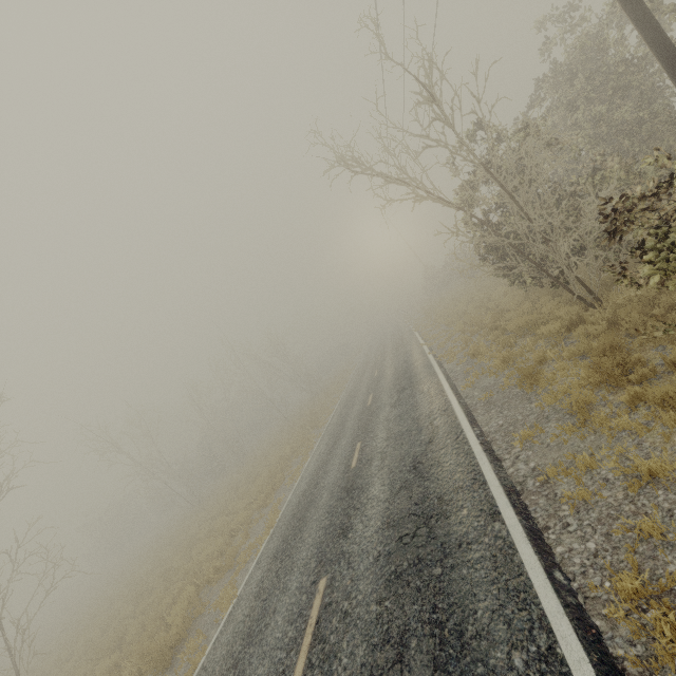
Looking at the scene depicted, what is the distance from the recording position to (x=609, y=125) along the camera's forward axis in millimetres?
10727

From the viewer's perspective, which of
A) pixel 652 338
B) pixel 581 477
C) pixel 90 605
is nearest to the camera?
pixel 581 477

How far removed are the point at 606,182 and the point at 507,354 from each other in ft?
17.5

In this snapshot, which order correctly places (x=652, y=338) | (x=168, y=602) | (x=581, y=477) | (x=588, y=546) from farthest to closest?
(x=168, y=602) → (x=652, y=338) → (x=581, y=477) → (x=588, y=546)

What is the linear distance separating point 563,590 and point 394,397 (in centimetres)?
1051

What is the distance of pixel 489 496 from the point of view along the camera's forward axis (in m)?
5.29

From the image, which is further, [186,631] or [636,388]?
[186,631]

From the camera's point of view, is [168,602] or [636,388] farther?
[168,602]

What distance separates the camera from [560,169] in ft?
44.7

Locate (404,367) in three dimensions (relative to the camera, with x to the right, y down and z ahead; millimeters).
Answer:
(3528, 1552, 18062)

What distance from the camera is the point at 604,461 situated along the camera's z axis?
4441 millimetres

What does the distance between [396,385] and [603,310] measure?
8878 millimetres

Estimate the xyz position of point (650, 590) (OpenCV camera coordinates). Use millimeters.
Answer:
(2794, 2264, 3025)

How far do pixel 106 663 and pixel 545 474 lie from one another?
46.4ft

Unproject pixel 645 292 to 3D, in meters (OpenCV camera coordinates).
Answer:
(6.33, -0.94, 6.95)

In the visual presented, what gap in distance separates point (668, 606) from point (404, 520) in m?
3.85

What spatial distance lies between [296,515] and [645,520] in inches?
354

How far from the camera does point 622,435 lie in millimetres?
4734

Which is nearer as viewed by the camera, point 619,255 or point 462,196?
point 619,255

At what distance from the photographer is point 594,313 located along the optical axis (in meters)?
8.12

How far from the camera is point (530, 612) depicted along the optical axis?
11.3 feet

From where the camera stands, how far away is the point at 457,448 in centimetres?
718
